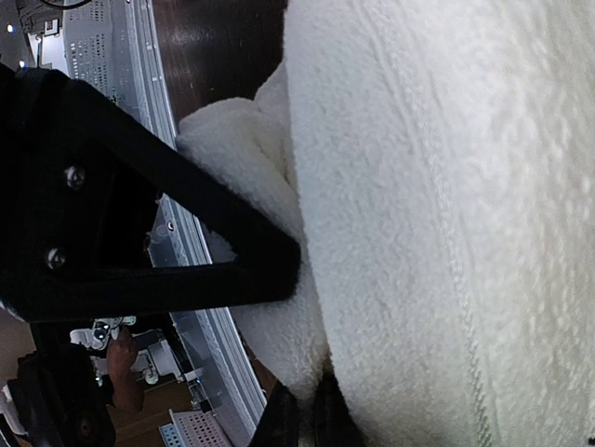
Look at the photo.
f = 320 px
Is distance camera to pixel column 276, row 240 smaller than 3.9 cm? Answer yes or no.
no
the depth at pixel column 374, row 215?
It's 5.9 cm away.
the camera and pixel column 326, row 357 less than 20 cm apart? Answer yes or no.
yes
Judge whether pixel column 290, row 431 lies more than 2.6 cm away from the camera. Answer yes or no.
yes
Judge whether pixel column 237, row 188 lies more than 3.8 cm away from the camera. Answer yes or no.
yes
